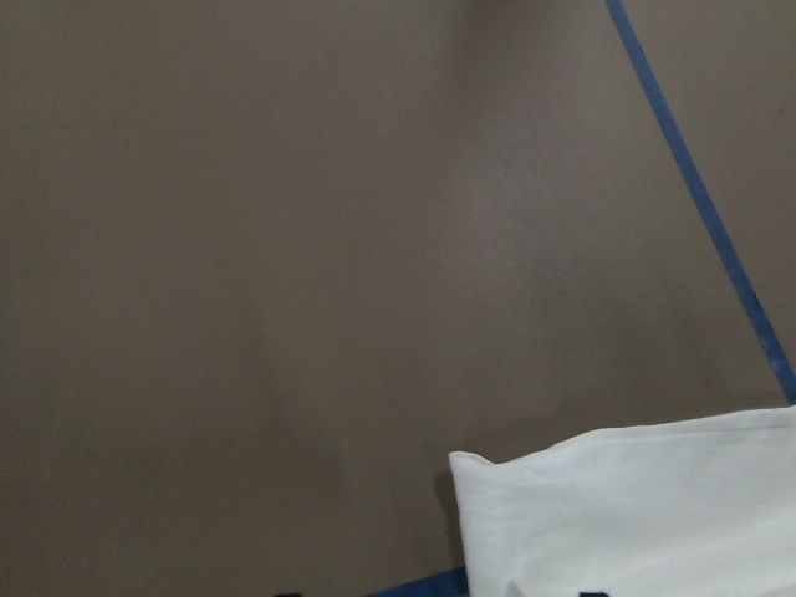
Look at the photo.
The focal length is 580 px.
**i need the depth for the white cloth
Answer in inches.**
about 9.9 in

